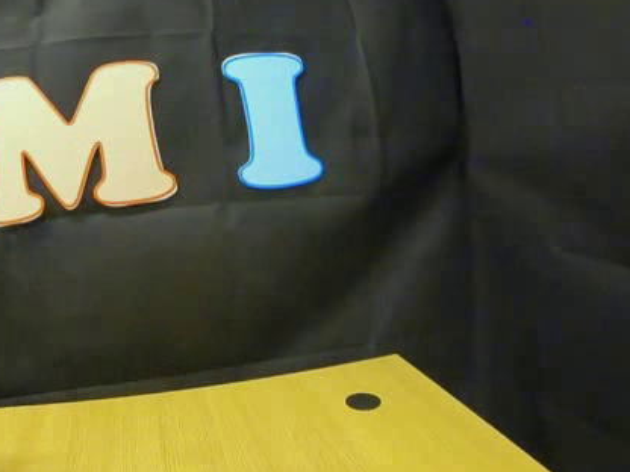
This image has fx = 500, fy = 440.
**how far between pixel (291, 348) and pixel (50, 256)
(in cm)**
Just about 49.1 cm.

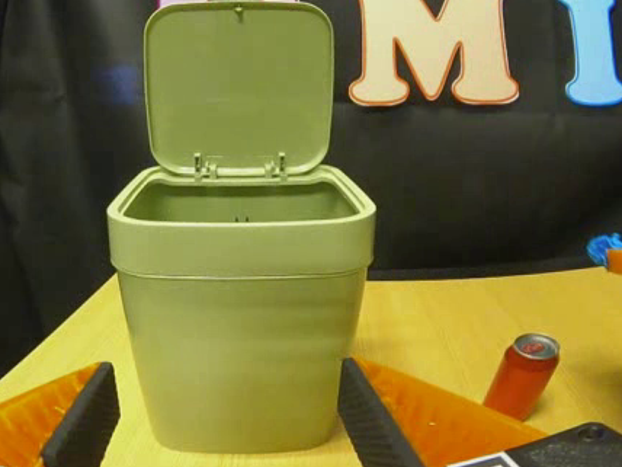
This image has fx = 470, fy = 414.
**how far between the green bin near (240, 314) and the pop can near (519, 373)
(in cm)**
Just about 29.5 cm.

